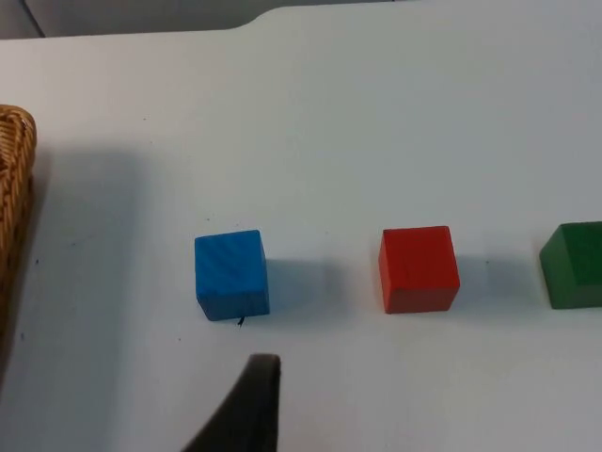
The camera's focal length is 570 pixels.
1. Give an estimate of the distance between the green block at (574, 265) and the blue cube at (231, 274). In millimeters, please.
234
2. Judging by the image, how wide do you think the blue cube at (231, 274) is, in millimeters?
49
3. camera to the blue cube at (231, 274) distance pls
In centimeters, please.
40.1
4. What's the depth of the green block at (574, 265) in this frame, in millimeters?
393
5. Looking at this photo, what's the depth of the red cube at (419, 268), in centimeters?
39.6
